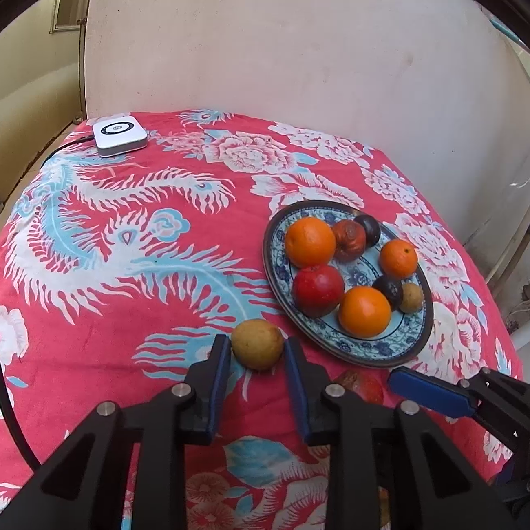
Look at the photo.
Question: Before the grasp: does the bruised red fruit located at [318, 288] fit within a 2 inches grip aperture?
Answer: Yes

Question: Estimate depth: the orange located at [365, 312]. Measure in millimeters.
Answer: Depth: 132 millimeters.

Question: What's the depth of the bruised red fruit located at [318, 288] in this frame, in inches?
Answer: The camera is 5.2 inches from the bruised red fruit located at [318, 288].

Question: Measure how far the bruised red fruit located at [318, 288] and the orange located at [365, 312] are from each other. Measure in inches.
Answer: 1.3 inches

